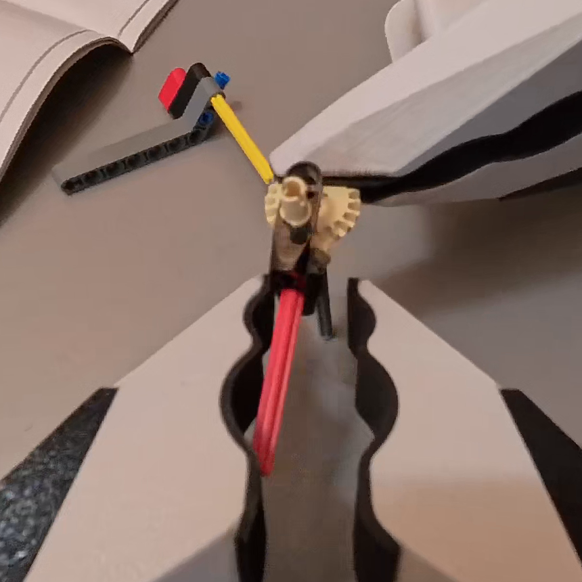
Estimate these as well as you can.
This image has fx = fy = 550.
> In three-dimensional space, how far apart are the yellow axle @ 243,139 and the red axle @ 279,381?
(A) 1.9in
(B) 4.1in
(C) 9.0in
(B) 4.1in
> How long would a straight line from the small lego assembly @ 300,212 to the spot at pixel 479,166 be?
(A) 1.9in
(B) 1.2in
(A) 1.9in
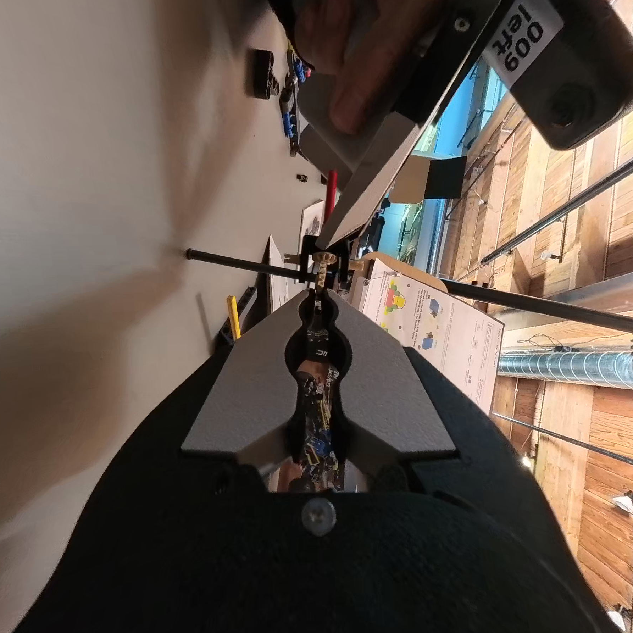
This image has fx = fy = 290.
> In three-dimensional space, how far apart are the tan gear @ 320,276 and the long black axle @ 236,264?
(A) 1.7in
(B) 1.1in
(A) 1.7in
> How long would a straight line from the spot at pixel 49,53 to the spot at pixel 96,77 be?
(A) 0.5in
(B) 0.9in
(A) 0.5in
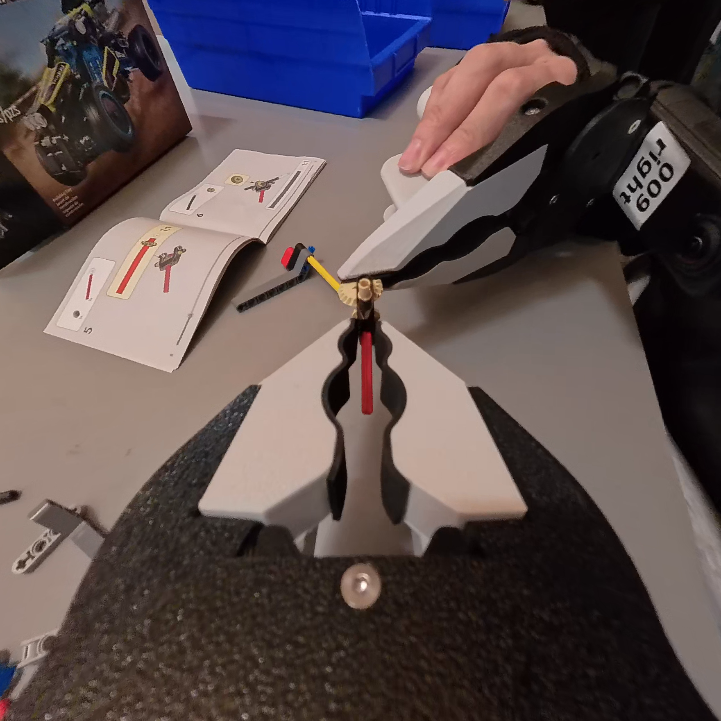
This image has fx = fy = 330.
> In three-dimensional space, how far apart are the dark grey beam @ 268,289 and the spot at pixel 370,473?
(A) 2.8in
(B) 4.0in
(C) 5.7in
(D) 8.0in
(C) 5.7in
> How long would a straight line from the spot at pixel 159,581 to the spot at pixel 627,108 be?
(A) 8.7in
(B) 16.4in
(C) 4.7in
(A) 8.7in
